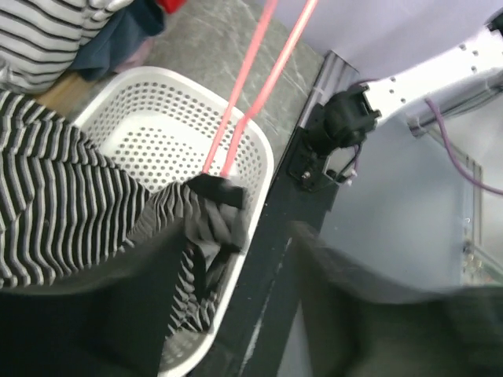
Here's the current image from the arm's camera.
- L/R offset from the jaws to the navy garment located at 138,21: left by 0.11 metres
- the navy garment located at 138,21 depth value: 0.32 metres
- fingertip-to-white basket located at 154,119 distance: 0.38 metres
- side shift to align with the striped cloth located at 42,31: left by 0.16 metres
